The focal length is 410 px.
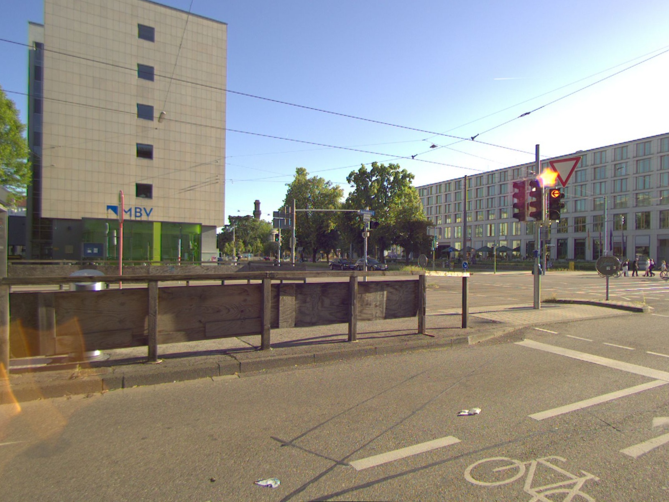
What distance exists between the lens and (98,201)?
34.9 m

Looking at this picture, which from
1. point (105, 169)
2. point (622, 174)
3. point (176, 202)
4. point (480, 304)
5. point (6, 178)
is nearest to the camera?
point (480, 304)

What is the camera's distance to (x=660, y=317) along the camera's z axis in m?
9.73

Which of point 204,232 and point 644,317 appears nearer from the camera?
point 644,317

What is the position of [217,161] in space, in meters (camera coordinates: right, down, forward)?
(-10.99, -8.09, 39.38)

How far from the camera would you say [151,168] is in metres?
36.8

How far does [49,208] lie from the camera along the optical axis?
109 feet

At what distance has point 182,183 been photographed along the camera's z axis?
37894mm

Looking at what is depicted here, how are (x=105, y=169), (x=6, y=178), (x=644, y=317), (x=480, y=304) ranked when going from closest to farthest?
(x=644, y=317) → (x=480, y=304) → (x=6, y=178) → (x=105, y=169)

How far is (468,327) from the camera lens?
769 cm

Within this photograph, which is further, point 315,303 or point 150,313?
point 315,303

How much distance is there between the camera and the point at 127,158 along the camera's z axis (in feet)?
118

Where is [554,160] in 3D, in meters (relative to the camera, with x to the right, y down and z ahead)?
(5.91, -2.33, 10.83)

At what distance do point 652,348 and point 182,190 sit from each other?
3728 cm

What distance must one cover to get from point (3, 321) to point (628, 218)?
91.1 m

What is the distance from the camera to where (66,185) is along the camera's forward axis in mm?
33834

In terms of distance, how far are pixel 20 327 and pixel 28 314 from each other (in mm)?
143

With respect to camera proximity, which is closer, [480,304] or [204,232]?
[480,304]

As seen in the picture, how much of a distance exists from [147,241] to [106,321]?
35.2 meters

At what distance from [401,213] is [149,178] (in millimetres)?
34004

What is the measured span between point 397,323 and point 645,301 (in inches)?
394

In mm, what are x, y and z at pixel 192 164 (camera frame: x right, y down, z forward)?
(-13015, -7617, 38315)

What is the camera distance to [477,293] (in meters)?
15.9
